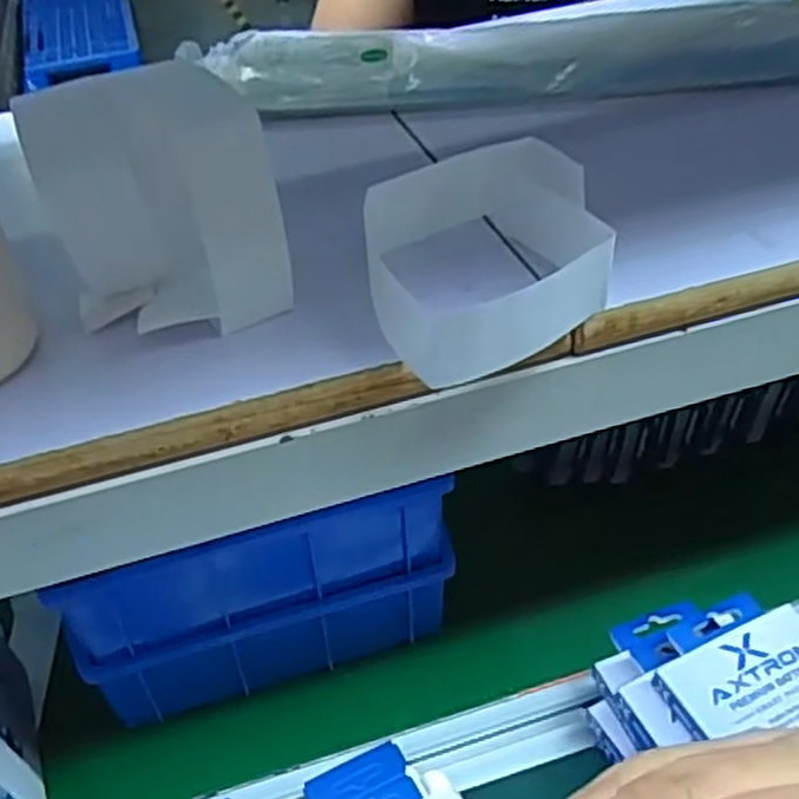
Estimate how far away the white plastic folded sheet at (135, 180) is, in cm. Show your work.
Edge pixels: (156, 63), (223, 335)
Real span ≈ 9.4 cm
Span in pixels = sqrt((223 - 156)^2 + (335 - 63)^2) = 280 px
Focal length ≈ 890 px
Distance from the camera = focal length * real span / span in pixels = 890 * 9.4 / 280 = 29.9 cm
